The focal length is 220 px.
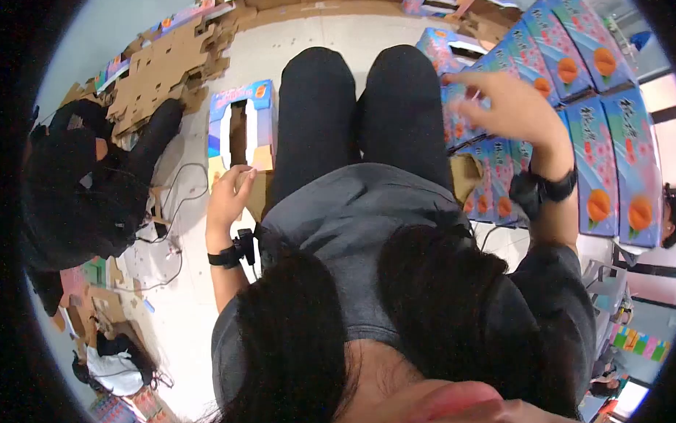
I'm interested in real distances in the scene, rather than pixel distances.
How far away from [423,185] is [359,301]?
0.884 ft

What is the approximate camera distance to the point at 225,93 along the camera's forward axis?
2.256 ft

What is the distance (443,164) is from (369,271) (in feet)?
0.897

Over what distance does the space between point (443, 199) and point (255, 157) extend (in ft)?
1.914

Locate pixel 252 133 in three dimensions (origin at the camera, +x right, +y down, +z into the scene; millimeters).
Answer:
(-295, -263, 692)

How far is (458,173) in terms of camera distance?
0.451 m

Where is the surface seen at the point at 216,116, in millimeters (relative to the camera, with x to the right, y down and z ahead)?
(-461, -344, 686)

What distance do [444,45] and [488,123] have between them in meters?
0.725

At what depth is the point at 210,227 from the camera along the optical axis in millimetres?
352

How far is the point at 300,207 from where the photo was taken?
0.373 meters

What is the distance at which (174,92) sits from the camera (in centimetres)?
70.9

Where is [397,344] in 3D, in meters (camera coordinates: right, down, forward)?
(0.049, 0.117, 0.165)

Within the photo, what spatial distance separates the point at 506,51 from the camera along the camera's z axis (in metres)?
0.331

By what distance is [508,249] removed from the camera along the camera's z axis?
0.952m

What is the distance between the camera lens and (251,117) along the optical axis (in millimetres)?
693

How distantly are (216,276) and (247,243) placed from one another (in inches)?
3.64

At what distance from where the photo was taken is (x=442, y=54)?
0.601 meters

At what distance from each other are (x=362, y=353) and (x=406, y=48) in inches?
18.46
